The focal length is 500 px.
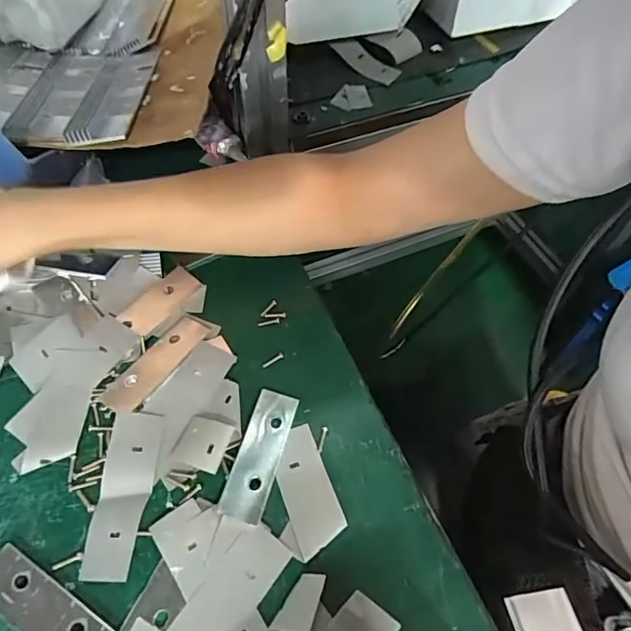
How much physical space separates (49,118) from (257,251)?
0.592ft

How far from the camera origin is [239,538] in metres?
0.269

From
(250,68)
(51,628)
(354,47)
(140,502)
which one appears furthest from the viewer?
(354,47)

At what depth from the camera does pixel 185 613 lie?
0.250 metres

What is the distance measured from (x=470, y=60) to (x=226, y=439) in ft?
1.500

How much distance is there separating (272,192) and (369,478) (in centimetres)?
18.7

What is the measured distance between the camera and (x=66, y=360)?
317 millimetres

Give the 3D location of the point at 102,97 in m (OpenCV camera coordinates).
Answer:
(-0.163, -0.166, 0.376)

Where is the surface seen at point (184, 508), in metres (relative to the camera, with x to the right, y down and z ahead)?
(-0.075, 0.109, 0.277)

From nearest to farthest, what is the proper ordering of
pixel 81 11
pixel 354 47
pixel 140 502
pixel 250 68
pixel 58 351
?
1. pixel 140 502
2. pixel 58 351
3. pixel 250 68
4. pixel 81 11
5. pixel 354 47

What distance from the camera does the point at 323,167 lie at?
332 millimetres

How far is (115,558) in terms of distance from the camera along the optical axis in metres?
0.260

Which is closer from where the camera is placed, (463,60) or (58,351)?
(58,351)

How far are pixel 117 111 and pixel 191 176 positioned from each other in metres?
0.103

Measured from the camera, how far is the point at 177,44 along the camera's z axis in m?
0.437

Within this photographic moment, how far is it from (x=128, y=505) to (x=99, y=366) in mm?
92

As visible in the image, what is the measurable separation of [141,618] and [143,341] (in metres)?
0.163

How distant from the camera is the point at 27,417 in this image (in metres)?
0.302

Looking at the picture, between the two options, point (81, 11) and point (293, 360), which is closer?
point (293, 360)

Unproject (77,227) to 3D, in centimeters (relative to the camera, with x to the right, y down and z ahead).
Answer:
(-13.1, -4.8, 27.0)

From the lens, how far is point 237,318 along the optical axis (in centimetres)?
35.6

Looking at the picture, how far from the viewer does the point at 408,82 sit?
0.500 m

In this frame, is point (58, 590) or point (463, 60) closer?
point (58, 590)
